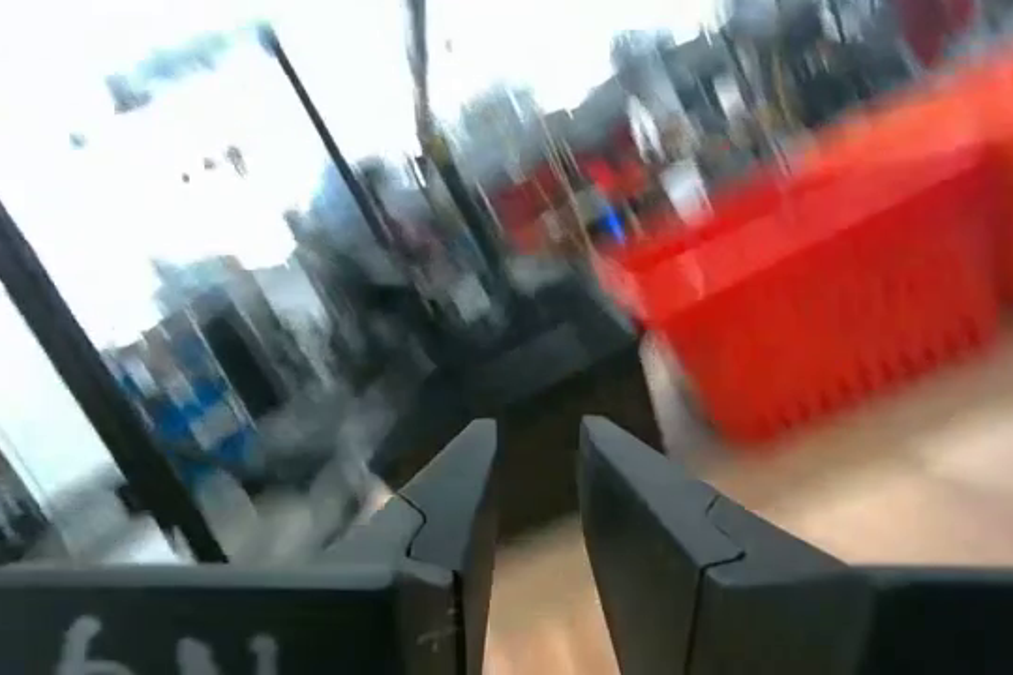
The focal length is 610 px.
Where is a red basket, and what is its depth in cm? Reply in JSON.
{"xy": [818, 302], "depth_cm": 20.3}
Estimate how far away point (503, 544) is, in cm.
23.8
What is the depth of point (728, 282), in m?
0.201
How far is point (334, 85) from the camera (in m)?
3.227
